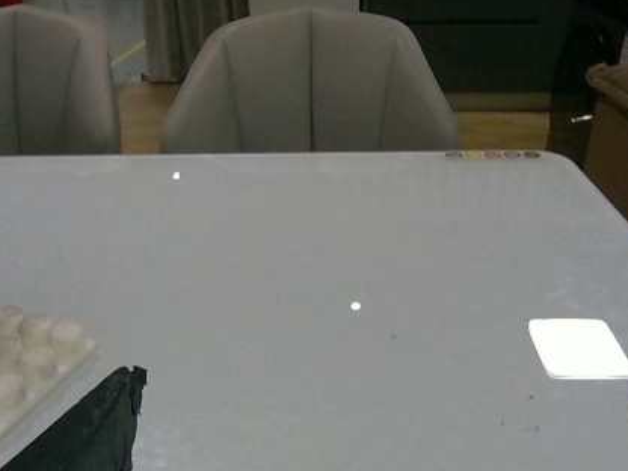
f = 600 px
does point (515, 295) exceed 300 millimetres in distance from the camera
[A] No [B] Yes
Answer:
[B] Yes
Find the distance between point (113, 141) and the camera.
[A] 152 millimetres [B] 279 millimetres [C] 514 millimetres [D] 948 millimetres
Answer:
[D] 948 millimetres
Quick check: how far is point (127, 418) from point (296, 246)?
[A] 397 millimetres [B] 562 millimetres
Answer:
[B] 562 millimetres
From the viewpoint of this shot, is point (283, 360) under 1100 millimetres away?
[A] Yes [B] No
Answer:
[A] Yes
Could you estimate how far point (160, 458) is from the camera?
[A] 730 millimetres [B] 229 millimetres [C] 1304 millimetres [D] 409 millimetres
Answer:
[D] 409 millimetres
Looking at this photo, is point (434, 320) or point (127, 418) farther from where the picture was taken?
[A] point (434, 320) [B] point (127, 418)
Answer:
[A] point (434, 320)
Depth estimate for point (296, 246), please.
[A] 4195 millimetres [B] 658 millimetres [C] 1220 millimetres [D] 2262 millimetres
Answer:
[B] 658 millimetres
